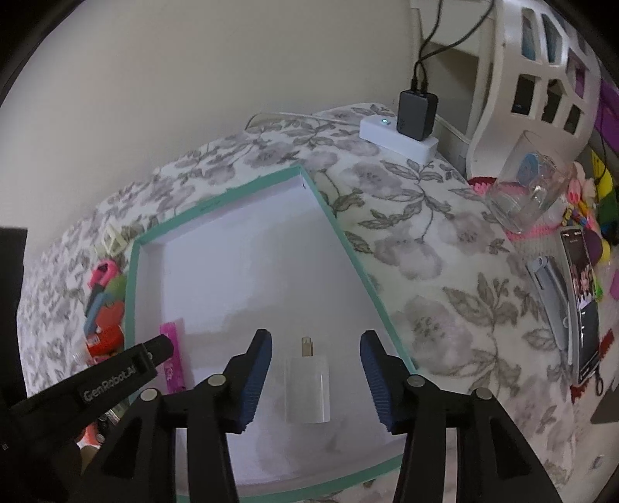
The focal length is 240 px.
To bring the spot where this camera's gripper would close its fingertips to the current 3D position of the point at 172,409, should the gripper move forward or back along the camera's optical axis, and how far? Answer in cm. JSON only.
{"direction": "back", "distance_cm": 6.6}

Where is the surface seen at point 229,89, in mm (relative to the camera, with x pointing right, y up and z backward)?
(-158, 347, -330)

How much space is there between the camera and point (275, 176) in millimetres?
254

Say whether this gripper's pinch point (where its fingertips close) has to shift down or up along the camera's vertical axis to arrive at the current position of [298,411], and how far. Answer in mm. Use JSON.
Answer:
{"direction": "down", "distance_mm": 45}

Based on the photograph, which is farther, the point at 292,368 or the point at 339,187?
the point at 339,187

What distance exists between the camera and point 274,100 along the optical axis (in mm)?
374

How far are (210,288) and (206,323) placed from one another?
0.036 metres

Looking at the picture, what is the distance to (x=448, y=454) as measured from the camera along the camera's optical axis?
0.398 feet

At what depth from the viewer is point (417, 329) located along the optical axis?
17.8 centimetres

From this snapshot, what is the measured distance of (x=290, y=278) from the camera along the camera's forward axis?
213mm

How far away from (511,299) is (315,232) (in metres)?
0.212

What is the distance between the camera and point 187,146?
0.397 meters

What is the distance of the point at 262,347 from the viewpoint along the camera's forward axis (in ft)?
0.340

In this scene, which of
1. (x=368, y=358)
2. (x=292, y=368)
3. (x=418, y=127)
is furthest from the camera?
(x=418, y=127)

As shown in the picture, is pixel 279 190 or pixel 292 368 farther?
pixel 279 190

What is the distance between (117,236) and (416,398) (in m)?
0.394

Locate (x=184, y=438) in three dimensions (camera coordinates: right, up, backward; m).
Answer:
(-0.114, -0.146, -0.149)

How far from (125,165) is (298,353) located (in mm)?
546

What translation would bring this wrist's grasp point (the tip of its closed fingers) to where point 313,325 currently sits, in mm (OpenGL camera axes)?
(-1, -6, -60)

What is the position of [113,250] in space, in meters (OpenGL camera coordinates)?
(-0.306, 0.033, -0.267)

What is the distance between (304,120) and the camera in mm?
375

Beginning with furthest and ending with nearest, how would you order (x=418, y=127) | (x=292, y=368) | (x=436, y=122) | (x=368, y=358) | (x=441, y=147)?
(x=441, y=147)
(x=436, y=122)
(x=418, y=127)
(x=292, y=368)
(x=368, y=358)

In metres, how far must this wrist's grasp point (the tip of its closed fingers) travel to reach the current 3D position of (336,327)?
0.059

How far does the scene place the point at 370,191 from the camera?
0.852 feet

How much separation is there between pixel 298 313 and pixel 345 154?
232mm

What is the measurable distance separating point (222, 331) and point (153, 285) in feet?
0.388

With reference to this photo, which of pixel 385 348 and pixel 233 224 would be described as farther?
pixel 233 224
